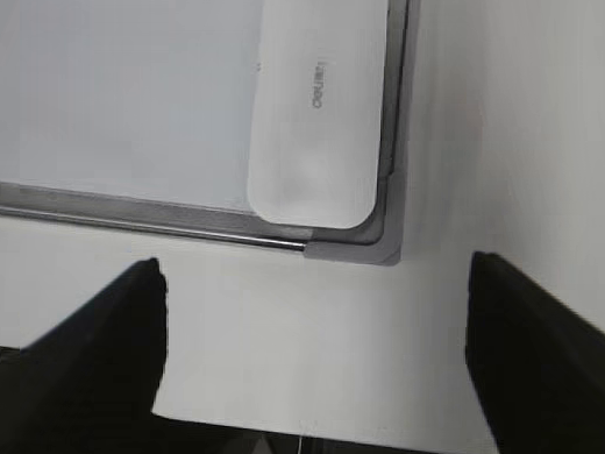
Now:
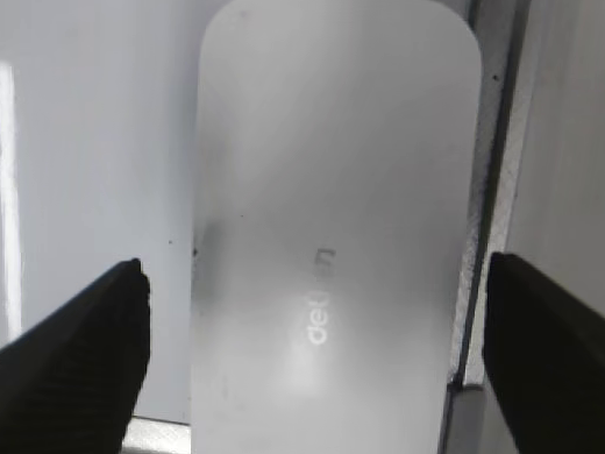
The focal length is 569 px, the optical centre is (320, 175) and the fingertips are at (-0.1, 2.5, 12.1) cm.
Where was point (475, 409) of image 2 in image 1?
[399, 181]
